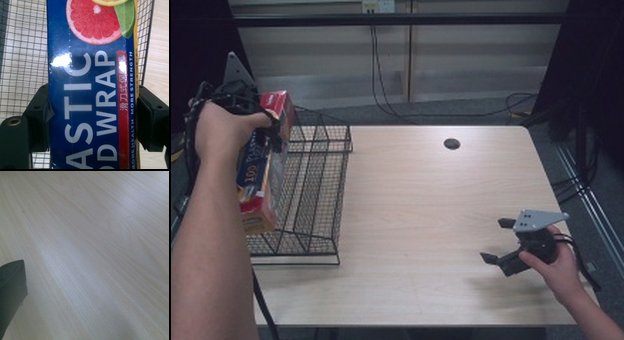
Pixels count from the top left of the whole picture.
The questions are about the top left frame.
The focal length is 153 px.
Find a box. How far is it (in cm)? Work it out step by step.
Position in the image: (90, 91)
Edge pixels: (49, 85), (135, 83)
Span in pixels = √((135 − 49)² + (85 − 83)²) = 86 px
Physical span ≈ 4.5 cm
Depth = focal length × physical span / span in pixels = 153 × 4.5 / 86 = 8.0 cm
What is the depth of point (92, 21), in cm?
8.1
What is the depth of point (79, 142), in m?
0.081
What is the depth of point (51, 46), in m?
0.082
